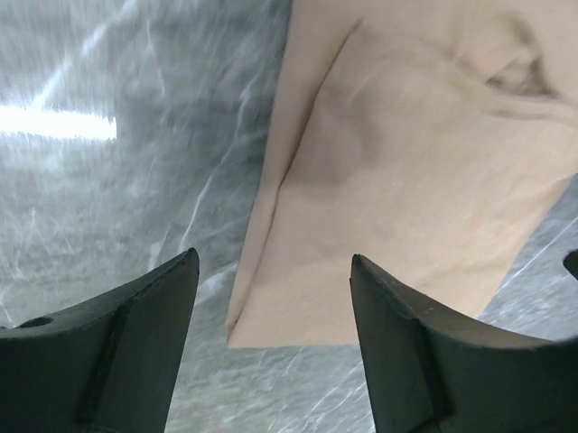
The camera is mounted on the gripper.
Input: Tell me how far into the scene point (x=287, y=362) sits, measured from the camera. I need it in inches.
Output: 11.5
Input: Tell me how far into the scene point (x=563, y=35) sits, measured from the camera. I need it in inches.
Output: 7.1
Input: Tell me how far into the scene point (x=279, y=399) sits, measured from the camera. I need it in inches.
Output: 12.7
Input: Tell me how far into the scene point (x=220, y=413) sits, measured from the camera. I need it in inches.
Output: 12.2
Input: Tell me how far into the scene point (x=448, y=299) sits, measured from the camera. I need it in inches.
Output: 11.3
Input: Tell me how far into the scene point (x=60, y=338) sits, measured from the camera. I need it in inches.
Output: 2.4
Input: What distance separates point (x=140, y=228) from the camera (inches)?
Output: 7.3
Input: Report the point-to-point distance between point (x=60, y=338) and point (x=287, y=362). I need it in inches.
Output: 10.0
